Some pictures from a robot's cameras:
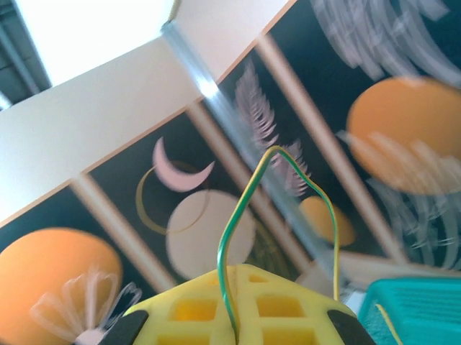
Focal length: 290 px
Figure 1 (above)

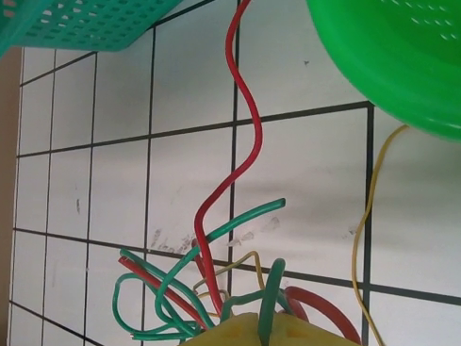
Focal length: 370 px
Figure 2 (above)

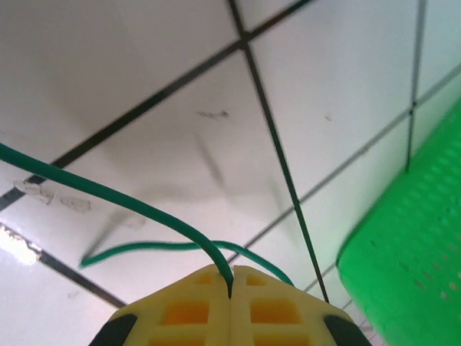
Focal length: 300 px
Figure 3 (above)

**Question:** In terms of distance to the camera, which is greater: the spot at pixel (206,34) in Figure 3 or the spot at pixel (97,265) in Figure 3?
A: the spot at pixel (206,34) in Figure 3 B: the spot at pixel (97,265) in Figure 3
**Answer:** B

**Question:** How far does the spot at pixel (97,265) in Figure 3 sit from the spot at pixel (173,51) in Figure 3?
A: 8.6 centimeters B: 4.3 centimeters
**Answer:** A

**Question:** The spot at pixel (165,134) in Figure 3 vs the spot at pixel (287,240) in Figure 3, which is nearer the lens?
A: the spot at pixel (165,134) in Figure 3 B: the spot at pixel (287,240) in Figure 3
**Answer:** A

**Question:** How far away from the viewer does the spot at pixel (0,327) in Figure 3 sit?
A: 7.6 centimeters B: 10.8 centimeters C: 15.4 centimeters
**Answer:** B

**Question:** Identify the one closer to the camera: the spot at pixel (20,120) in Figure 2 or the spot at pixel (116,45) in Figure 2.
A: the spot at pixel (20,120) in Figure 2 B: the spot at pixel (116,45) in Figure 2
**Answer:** B

